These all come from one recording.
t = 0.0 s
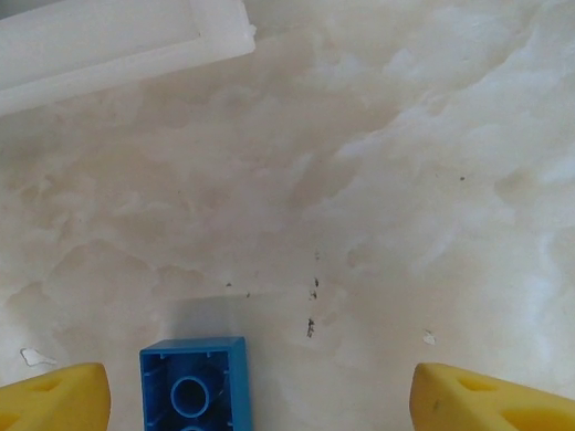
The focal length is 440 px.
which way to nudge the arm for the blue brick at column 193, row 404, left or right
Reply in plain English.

For the blue brick at column 193, row 404, it's left.

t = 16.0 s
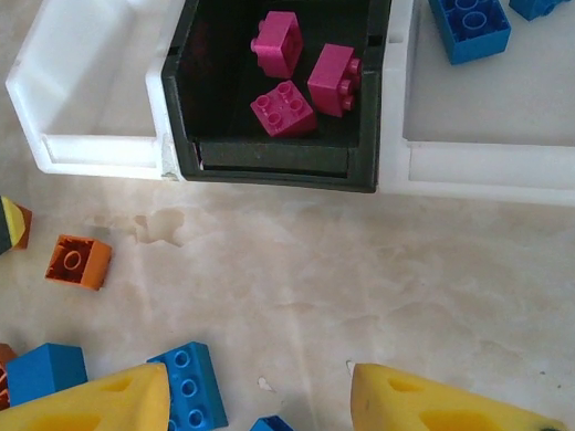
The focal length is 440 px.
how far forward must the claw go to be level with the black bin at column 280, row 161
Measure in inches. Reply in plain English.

Roughly 6.7 in ahead of the tips.

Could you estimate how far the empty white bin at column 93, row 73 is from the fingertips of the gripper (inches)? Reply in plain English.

It measures 13.0 in.

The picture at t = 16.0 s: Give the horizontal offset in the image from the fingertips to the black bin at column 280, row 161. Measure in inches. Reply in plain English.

For the black bin at column 280, row 161: 0.5 in to the right.

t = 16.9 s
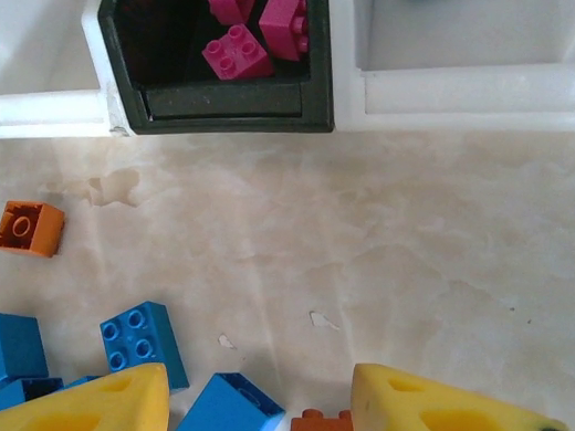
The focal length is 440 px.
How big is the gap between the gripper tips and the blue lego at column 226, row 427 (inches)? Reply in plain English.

Around 4.3 in to the blue lego at column 226, row 427.

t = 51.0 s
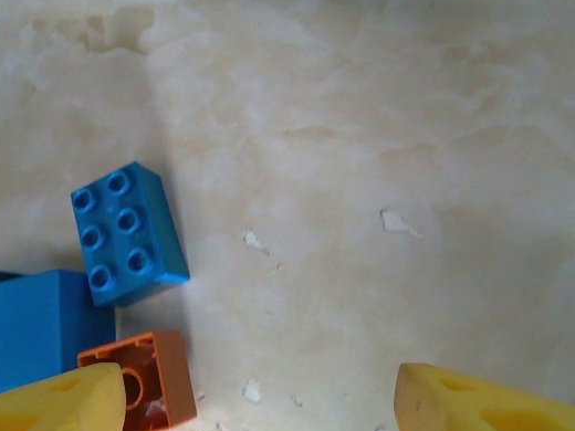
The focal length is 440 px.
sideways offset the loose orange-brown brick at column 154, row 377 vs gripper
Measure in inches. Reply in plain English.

1.4 in to the left, roughly.

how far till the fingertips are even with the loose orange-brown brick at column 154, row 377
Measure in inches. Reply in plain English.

1.5 in more.

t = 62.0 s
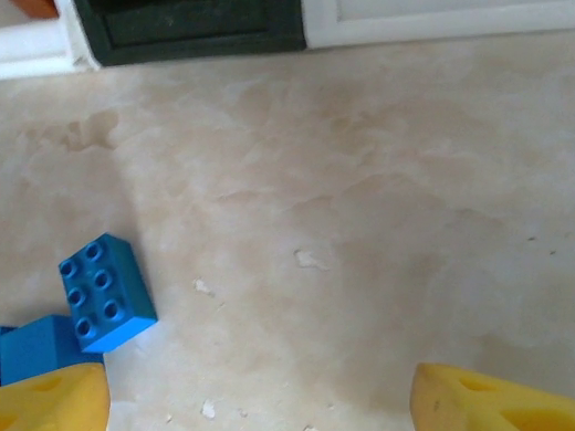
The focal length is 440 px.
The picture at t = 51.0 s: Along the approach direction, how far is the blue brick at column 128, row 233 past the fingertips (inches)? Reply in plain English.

About 2.8 in.

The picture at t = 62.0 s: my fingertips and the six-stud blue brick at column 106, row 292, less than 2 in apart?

No.

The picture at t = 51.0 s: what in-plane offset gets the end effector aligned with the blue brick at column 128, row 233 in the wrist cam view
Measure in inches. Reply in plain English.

Jog 1.8 in to the left and 0.0 in up.

